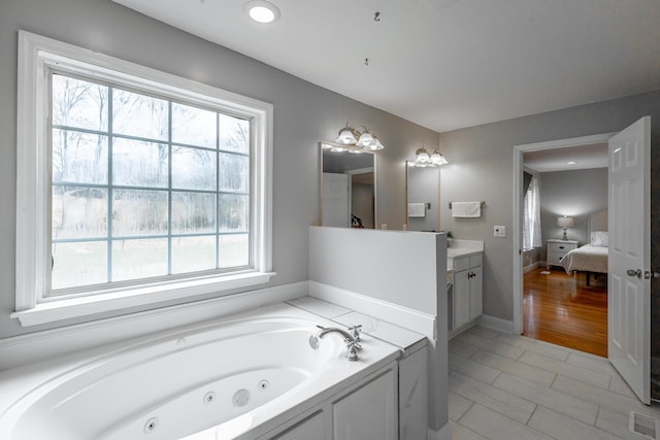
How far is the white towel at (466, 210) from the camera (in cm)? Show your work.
Opposite edges: (450, 209), (481, 209)
Real size ~ 37.5 cm
Size in the image = 481 - 450 = 31 px
Focal length ~ 300 px
Depth = focal length * real size / size in the image = 300 * 37.5 / 31 = 362.9 cm
